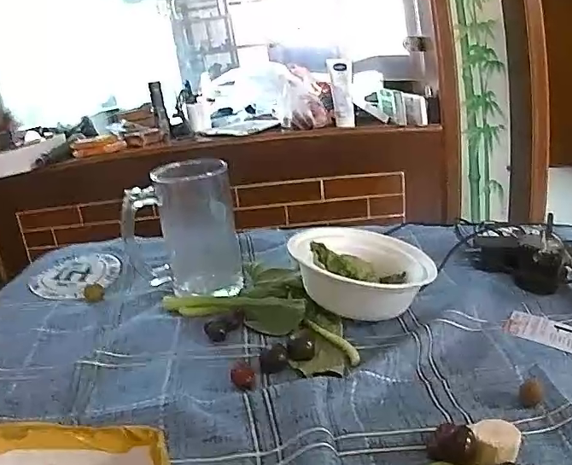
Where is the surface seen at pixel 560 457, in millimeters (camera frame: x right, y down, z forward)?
(206, 142, 317)

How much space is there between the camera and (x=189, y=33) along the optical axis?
4.361 ft

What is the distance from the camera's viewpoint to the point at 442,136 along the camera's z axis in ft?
3.965

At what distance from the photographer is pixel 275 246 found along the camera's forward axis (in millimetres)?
695

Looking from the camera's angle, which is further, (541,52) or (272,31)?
(272,31)

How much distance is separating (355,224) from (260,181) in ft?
0.807

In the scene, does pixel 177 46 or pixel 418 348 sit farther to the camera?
pixel 177 46

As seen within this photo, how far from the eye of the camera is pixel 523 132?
50.56 inches

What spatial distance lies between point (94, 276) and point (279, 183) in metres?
0.638

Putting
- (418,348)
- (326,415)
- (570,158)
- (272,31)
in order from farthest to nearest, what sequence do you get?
(570,158) → (272,31) → (418,348) → (326,415)

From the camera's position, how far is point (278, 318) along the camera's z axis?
49.9 centimetres

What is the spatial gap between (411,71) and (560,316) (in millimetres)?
1017

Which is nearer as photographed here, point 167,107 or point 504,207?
point 167,107

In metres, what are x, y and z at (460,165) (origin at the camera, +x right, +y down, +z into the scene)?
(0.434, -0.183, 1.253)

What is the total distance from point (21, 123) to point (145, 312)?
1112 millimetres

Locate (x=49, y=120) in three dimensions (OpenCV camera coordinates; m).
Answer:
(-0.658, -0.356, 1.405)

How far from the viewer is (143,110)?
4.373 ft

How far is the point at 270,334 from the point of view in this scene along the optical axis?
1.605ft

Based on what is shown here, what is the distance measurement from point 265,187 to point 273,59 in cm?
38.6

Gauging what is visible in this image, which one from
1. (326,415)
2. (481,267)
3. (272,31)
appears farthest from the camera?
(272,31)

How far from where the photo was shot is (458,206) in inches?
50.65

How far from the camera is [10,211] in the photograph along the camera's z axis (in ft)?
4.102

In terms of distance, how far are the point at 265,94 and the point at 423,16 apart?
45.6 cm
